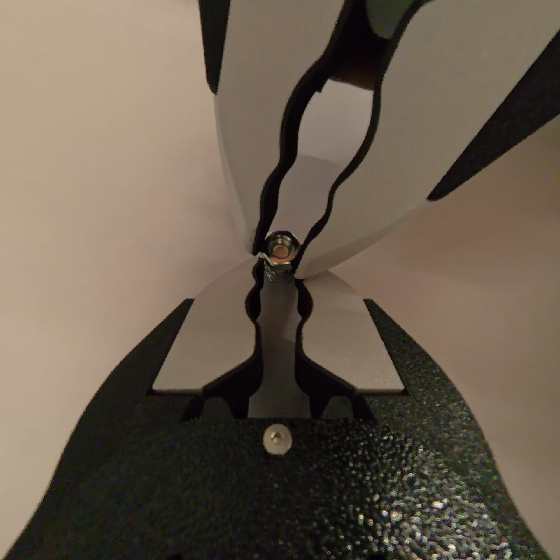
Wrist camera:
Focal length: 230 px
Input: How far does the camera sit from the small silver hex nut at pixel column 280, row 250 (millimetres)?
Output: 104mm, roughly.
Input: Point column 558, row 195 and point column 519, row 419: which of them is farther from the lens?
Output: point column 558, row 195
Input: Which would the camera see as farther away: point column 108, row 372 or point column 86, row 161?
Output: Point column 86, row 161 is further away.
Input: what depth is point column 32, row 150 at
Report lengths in millimetres.
Output: Around 156mm.
Input: which one is more distant point column 151, row 262 or point column 400, row 178
Output: The more distant is point column 151, row 262.
Input: Estimate how far point column 151, row 262 lies from the small silver hex nut at pixel column 280, row 250 in the physical scene. Report lengths in millimetres.
Output: I'd say 88mm.
Input: Give the 3D distance separating point column 400, row 178 and point column 519, row 419. Report lengths in millimetres.
Output: Straight line: 159mm.
Input: Taking depth into account, what's the distance between point column 32, row 150 and point column 108, row 372 (millimetres)?
Output: Approximately 156mm.
